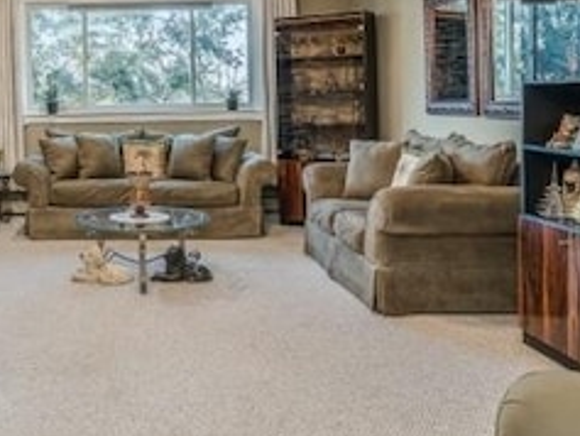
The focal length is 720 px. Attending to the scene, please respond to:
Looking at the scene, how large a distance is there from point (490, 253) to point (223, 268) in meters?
1.78

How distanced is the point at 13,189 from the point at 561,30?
521cm

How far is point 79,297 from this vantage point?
4.43m

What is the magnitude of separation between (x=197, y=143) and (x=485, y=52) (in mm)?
2673

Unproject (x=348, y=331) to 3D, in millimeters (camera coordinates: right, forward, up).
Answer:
(263, 4097, -571)

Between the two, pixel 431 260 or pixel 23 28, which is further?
pixel 23 28

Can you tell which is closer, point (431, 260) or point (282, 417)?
point (282, 417)

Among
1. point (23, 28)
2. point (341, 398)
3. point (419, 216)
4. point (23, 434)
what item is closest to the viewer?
point (23, 434)

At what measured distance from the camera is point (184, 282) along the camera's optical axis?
4859mm

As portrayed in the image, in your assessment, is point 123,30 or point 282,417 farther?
point 123,30

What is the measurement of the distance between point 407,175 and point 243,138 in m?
2.66

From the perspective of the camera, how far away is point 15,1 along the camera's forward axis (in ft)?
22.5

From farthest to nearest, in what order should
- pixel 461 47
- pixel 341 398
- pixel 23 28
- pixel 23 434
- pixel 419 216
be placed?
pixel 23 28 → pixel 461 47 → pixel 419 216 → pixel 341 398 → pixel 23 434

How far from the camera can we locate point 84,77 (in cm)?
728

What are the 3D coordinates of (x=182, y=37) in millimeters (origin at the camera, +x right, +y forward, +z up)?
(-1125, 7421, 1892)

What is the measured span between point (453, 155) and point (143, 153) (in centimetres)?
200

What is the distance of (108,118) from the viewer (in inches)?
288

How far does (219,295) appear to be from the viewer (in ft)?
15.2

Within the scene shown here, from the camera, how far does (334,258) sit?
16.7 feet

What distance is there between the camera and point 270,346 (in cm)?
378

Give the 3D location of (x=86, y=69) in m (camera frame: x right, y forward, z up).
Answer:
(-2.13, 7.27, 1.55)

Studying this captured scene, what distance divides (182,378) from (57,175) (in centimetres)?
364

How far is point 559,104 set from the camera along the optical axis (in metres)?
3.93
